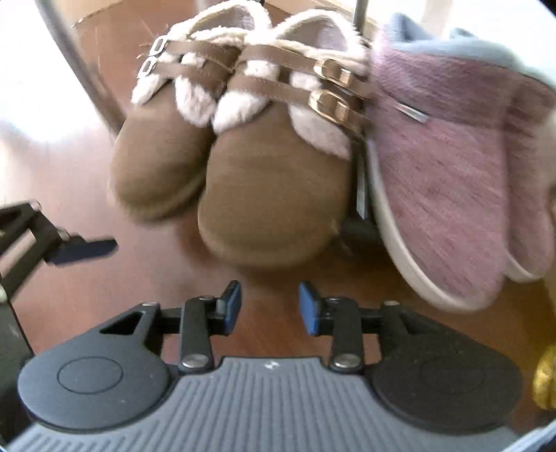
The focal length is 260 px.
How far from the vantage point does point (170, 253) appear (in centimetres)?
33.6

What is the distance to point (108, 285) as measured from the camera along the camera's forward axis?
31.9 centimetres

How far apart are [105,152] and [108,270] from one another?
230mm

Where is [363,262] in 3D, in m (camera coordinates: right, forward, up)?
(0.124, 0.309, -0.051)

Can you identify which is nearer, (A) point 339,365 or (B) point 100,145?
(A) point 339,365

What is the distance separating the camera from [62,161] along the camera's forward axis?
0.405 m

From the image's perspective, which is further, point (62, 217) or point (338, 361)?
point (62, 217)

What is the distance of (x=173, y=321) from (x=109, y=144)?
18.29 inches

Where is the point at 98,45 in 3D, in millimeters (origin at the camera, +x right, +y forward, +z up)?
(-612, 597, 644)

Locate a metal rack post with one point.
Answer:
(83, 69)

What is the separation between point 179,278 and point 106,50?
0.800m

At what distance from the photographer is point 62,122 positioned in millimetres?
451

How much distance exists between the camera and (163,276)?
325 millimetres

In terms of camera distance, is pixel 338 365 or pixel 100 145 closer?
pixel 338 365

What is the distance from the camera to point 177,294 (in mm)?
315

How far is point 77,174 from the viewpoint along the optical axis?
390 millimetres

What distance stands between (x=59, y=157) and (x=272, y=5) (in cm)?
71.3

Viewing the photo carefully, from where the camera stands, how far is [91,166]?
394mm
